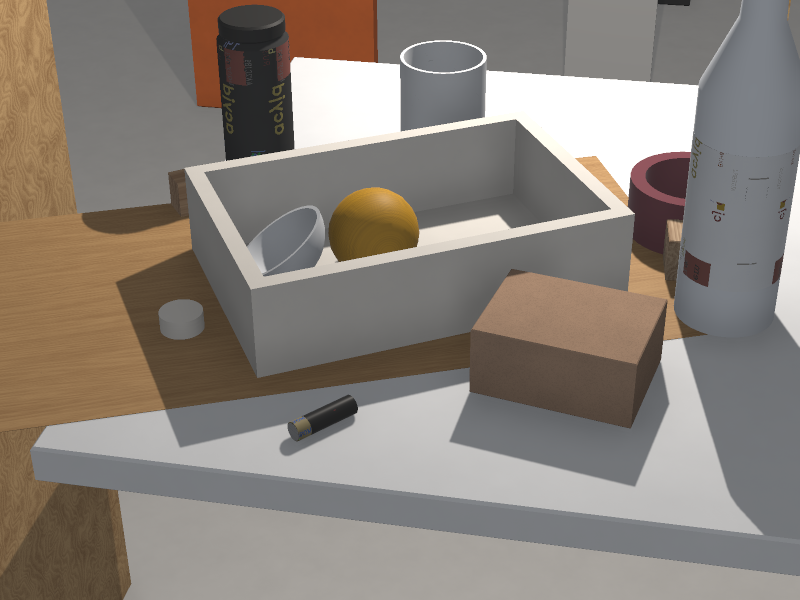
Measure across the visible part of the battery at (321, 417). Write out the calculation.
Physical size ~ 5.2 cm
Edge pixels: (289, 433), (355, 402)
Apparent size = sqrt((355 - 289)**2 + (433 - 402)**2) = 73 px
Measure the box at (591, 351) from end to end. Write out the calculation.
Physical size ~ 13.9 cm
Edge pixels: (472, 328), (658, 365)
Apparent size = sqrt((658 - 472)**2 + (365 - 328)**2) = 190 px
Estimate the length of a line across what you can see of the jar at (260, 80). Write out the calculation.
Physical size ~ 6.1 cm
Edge pixels: (220, 84), (290, 78)
Apparent size = sqrt((290 - 220)**2 + (84 - 78)**2) = 70 px
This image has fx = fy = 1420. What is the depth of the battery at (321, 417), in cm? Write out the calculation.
Distance from the camera = focal length * physical size / apparent size = 1420 * 5.2 / 73 = 101.2 cm
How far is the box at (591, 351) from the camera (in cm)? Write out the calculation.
Distance from the camera = focal length * physical size / apparent size = 1420 * 13.9 / 190 = 103.9 cm
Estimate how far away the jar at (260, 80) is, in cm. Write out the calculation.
Distance from the camera = focal length * physical size / apparent size = 1420 * 6.1 / 70 = 123.7 cm
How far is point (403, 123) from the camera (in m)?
1.263
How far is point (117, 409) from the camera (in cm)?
99.0
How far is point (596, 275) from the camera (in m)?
1.087
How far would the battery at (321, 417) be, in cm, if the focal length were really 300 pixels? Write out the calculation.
Distance from the camera = focal length * physical size / apparent size = 300 * 5.2 / 73 = 21.4 cm
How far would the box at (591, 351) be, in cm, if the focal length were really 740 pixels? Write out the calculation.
Distance from the camera = focal length * physical size / apparent size = 740 * 13.9 / 190 = 54.1 cm
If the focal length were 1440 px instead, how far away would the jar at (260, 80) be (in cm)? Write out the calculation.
Distance from the camera = focal length * physical size / apparent size = 1440 * 6.1 / 70 = 125.5 cm
